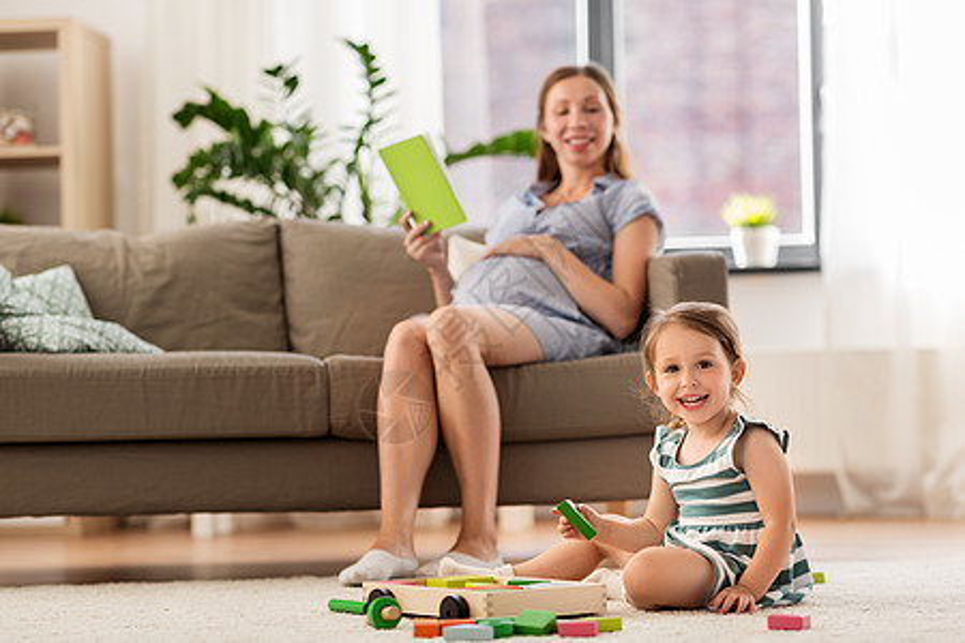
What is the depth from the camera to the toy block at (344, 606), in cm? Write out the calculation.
Edges: (327, 604), (365, 608)
Physical span parallel to the image plane ≈ 6.3 cm
Span in pixels = √((365 - 327)² + (608 - 604)²) = 38 px
Focal length ≈ 2420 px
Depth = focal length · physical span / span in pixels = 2420 · 6.3 / 38 = 401.2 cm
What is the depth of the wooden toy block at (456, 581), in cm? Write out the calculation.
Edges: (425, 584), (496, 580)
Physical span parallel to the image plane ≈ 11.4 cm
Span in pixels = √((496 - 425)² + (584 - 580)²) = 71 px
Depth = focal length · physical span / span in pixels = 2420 · 11.4 / 71 = 388.6 cm
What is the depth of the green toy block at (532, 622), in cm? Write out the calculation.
Edges: (513, 621), (556, 624)
Physical span parallel to the image plane ≈ 6.6 cm
Span in pixels = √((556 - 513)² + (624 - 621)²) = 43 px
Depth = focal length · physical span / span in pixels = 2420 · 6.6 / 43 = 371.4 cm
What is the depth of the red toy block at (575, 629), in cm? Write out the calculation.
Edges: (556, 629), (598, 628)
Physical span parallel to the image plane ≈ 6.4 cm
Span in pixels = √((598 - 556)² + (629 - 628)²) = 42 px
Depth = focal length · physical span / span in pixels = 2420 · 6.4 / 42 = 368.8 cm
